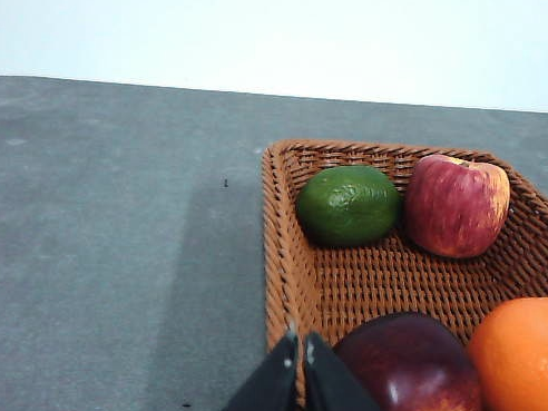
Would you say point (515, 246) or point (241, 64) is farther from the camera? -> point (241, 64)
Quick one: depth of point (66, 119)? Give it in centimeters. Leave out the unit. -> 59
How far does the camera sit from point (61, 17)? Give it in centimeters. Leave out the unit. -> 68
